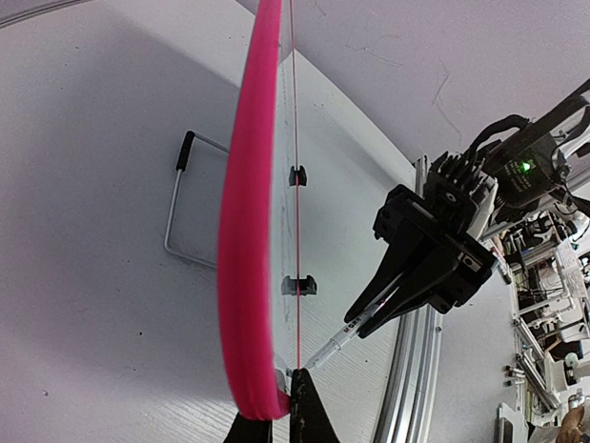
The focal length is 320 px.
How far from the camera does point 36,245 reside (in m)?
0.21

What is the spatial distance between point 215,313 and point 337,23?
26.70 inches

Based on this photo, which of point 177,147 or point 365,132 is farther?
point 365,132

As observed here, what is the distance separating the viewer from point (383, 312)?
0.21 metres

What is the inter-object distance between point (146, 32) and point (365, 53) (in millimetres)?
493

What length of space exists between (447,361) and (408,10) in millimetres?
719

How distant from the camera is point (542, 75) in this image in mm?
562

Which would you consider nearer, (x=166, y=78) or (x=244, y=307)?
(x=244, y=307)

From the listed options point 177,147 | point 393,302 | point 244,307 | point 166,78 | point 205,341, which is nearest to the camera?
point 244,307

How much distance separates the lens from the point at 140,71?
14.61 inches

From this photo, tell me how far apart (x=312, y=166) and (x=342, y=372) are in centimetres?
30.4

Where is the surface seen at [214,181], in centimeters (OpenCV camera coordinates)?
(-9.3, -4.7, 36.9)

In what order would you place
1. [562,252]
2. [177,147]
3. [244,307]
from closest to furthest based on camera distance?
[244,307] → [177,147] → [562,252]

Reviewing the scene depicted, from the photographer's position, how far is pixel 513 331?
2.535 feet

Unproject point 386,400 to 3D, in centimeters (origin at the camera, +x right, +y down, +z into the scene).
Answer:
(12.2, 23.6, 37.3)

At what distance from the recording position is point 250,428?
6.2cm

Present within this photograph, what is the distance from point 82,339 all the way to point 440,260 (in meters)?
0.28

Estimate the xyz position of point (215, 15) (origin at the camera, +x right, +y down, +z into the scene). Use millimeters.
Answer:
(-158, -418, 556)

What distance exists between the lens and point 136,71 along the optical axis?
0.37 metres

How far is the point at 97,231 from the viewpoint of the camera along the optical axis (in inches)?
10.13

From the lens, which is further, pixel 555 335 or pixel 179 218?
pixel 555 335

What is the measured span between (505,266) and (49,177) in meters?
1.18

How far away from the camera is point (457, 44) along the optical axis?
0.60m
